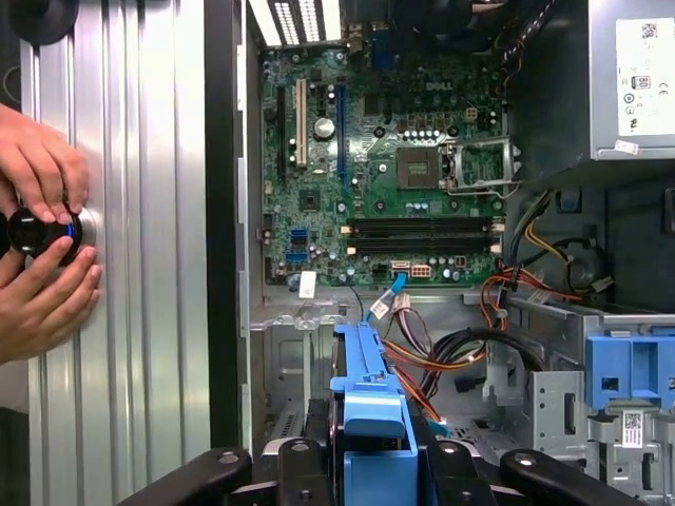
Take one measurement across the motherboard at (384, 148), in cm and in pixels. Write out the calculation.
Actual size ≈ 22.6 cm
Edges: (383, 283), (386, 53)
Size in the image = √((386 - 383)² + (283 - 53)²) = 230 px
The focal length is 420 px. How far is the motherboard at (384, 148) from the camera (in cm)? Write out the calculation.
Depth = focal length × actual size / size in the image = 420 × 22.6 / 230 = 41.3 cm
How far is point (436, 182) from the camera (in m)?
0.42
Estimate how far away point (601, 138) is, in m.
0.28
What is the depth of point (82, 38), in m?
0.45
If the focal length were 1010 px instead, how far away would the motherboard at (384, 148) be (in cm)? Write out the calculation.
Depth = focal length × actual size / size in the image = 1010 × 22.6 / 230 = 99.2 cm
